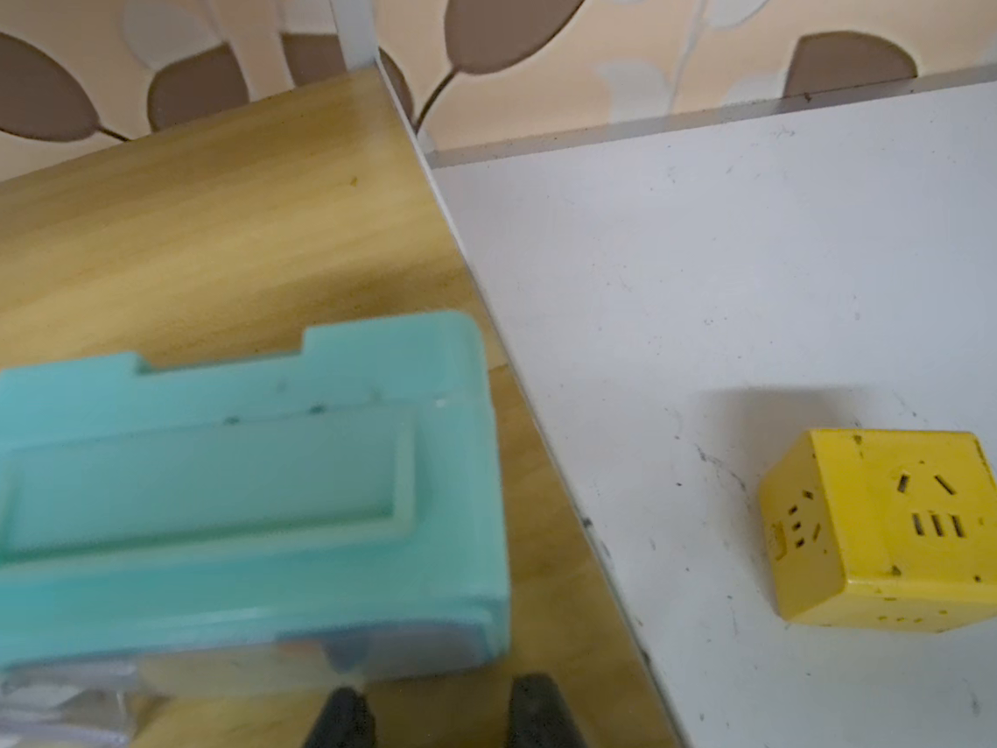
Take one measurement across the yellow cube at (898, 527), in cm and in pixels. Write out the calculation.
Physical span ≈ 7.1 cm
Endpoints: (898, 431), (898, 630)
Span in pixels = 630 - 431 = 199 px
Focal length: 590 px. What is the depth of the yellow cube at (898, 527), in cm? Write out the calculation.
Depth = focal length * physical span / span in pixels = 590 * 7.1 / 199 = 21.1 cm
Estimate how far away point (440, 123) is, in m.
0.420
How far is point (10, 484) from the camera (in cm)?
8.0
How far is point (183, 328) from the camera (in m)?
0.155
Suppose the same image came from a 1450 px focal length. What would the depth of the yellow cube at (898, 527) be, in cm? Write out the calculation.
Depth = focal length * physical span / span in pixels = 1450 * 7.1 / 199 = 51.7 cm
